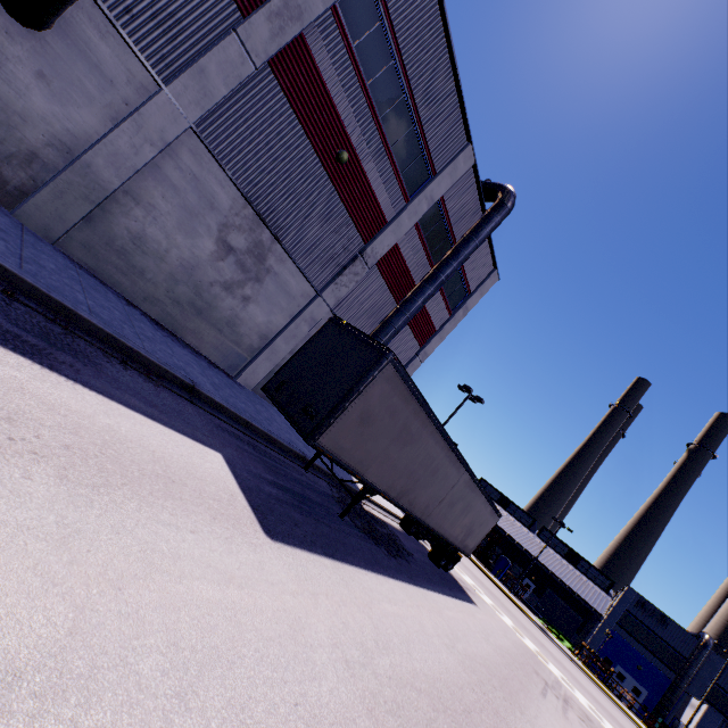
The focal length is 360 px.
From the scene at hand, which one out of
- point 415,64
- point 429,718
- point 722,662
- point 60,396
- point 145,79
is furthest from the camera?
point 722,662

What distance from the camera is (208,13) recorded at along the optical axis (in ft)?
31.0

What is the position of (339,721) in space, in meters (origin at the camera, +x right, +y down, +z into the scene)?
(-0.24, 3.53, 3.59)

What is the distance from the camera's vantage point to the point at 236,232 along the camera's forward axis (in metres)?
12.3

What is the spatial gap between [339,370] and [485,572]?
130ft

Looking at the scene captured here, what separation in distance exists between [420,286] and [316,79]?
8.74m

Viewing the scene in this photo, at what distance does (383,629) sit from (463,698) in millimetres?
1986

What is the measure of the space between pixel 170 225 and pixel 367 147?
25.6 ft

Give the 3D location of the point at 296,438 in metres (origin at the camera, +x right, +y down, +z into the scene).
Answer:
(-2.65, 2.92, 14.27)

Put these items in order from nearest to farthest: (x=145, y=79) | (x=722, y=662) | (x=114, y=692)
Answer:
(x=114, y=692), (x=145, y=79), (x=722, y=662)

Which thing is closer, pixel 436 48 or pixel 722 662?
pixel 436 48

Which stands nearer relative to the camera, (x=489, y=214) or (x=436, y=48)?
(x=436, y=48)

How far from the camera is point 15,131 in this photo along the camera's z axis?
8344 mm

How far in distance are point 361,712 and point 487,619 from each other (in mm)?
14817

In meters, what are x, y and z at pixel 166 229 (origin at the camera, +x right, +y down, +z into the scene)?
(-5.99, -4.09, 11.04)

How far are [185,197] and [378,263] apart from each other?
330 inches

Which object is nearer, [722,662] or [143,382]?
[143,382]

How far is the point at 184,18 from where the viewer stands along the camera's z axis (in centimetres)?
922

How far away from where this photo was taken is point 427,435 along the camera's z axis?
11.0 meters

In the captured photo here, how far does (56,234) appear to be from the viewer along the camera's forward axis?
9.41 meters

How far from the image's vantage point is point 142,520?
12.5ft

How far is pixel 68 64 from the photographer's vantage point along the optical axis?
8383 millimetres

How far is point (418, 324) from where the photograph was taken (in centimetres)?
2064
